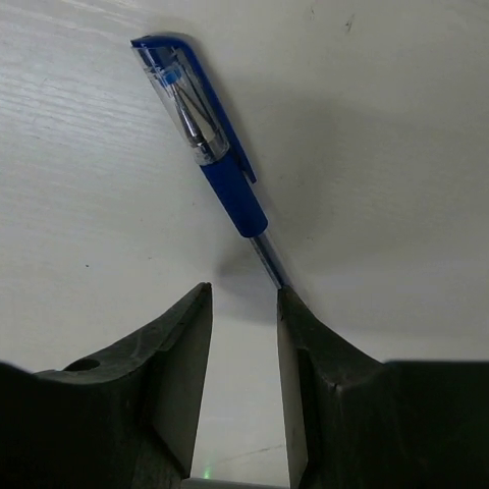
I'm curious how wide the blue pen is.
1.3cm

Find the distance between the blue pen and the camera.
9.9cm

